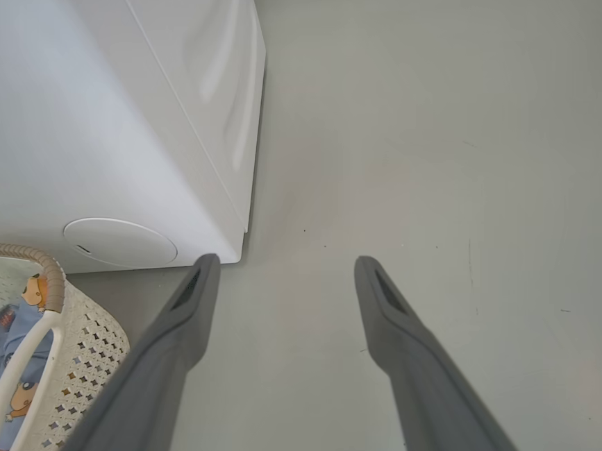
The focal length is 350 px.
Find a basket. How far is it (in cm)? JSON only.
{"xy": [54, 286], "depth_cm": 26.3}
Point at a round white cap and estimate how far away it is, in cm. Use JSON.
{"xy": [121, 241], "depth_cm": 33.7}
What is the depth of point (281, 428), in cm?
29.2
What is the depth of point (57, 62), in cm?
17.7
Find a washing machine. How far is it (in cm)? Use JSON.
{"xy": [39, 99], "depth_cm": 19.7}
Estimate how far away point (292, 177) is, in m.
0.45
